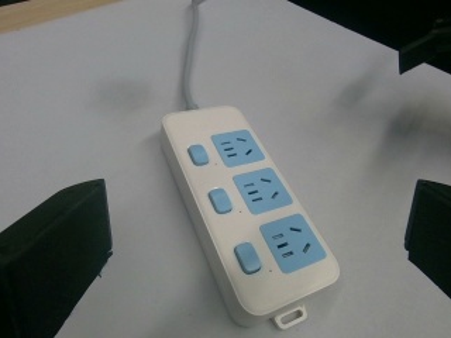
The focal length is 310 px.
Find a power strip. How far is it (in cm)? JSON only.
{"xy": [269, 257], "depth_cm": 18.2}
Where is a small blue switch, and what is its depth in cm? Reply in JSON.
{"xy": [245, 251], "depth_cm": 17.9}
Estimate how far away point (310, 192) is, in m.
0.26
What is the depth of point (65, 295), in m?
0.07
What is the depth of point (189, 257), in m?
0.20
